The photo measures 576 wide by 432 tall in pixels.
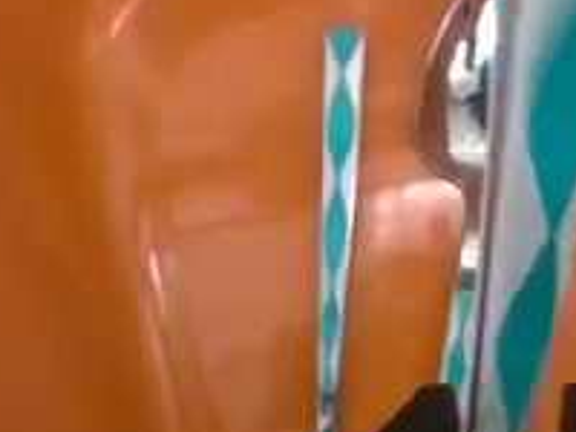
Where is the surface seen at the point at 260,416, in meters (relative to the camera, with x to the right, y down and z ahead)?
(-0.007, 0.057, 0.265)

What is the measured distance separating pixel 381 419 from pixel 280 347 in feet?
0.12

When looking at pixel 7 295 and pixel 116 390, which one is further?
pixel 116 390

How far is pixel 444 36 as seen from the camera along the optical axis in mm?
264

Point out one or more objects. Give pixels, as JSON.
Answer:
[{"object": "light-blue-handled spoon", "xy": [557, 82]}]

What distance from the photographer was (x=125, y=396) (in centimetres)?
26.0

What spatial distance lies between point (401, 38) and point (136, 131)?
0.08 meters

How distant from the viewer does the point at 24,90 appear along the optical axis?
25.8 centimetres

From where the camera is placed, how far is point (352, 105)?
10.59 inches

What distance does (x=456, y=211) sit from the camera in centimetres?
26.3

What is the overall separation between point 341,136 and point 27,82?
84mm

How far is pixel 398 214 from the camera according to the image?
0.872 ft

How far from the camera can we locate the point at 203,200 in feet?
0.90

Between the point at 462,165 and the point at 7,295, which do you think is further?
the point at 462,165

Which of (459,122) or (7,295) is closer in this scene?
(7,295)

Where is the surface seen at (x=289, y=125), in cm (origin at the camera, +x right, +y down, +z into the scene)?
(0.2, -2.6, 27.3)

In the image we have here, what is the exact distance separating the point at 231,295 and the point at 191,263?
0.57 inches

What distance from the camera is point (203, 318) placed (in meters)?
0.27
